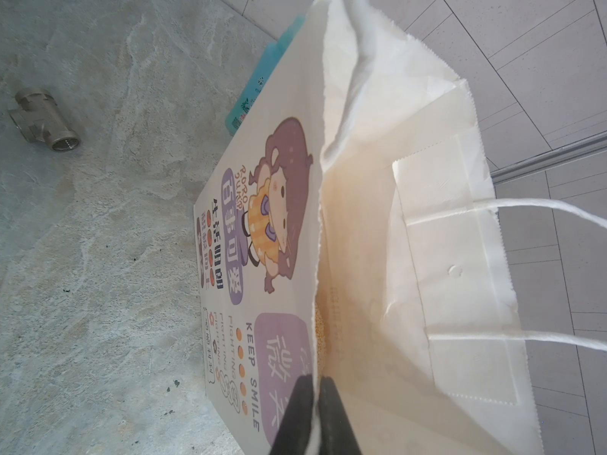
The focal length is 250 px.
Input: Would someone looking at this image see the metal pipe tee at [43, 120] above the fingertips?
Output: Yes.
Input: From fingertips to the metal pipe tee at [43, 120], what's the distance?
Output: 32.3 cm from the fingertips.
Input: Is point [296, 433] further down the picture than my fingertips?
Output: Yes.
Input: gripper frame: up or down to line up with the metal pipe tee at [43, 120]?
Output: It's up in the gripper's frame.
